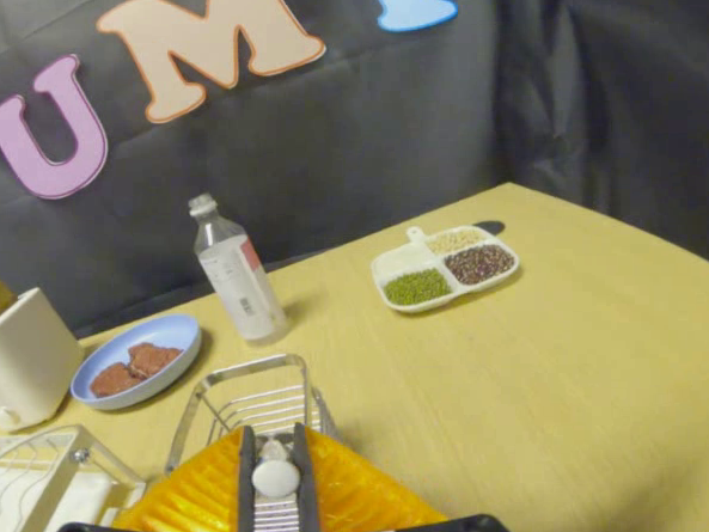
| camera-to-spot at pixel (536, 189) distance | 30.3 inches. |
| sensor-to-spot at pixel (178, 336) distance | 19.0 inches. |
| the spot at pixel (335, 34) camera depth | 24.6 inches. |
